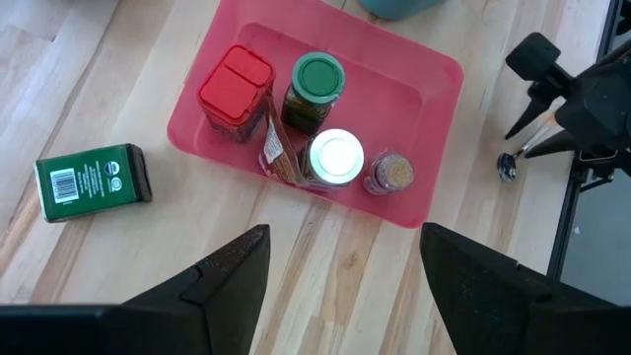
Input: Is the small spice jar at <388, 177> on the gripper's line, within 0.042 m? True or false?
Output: false
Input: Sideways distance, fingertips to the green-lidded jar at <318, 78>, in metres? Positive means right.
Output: -0.010
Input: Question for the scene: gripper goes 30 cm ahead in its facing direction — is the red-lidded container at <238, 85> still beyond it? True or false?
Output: false
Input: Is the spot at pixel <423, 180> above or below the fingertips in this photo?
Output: above
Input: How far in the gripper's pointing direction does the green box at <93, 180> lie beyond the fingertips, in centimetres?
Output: 17.5
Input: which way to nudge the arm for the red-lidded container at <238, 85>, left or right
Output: left
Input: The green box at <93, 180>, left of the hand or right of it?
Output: left
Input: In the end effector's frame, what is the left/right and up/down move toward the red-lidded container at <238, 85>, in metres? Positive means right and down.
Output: -0.079, -0.039
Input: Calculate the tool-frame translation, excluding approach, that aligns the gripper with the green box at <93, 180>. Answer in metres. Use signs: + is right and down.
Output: -0.217, 0.044
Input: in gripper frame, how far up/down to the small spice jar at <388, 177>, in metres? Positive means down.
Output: 0.050
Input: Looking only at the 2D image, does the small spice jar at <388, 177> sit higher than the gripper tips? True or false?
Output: true
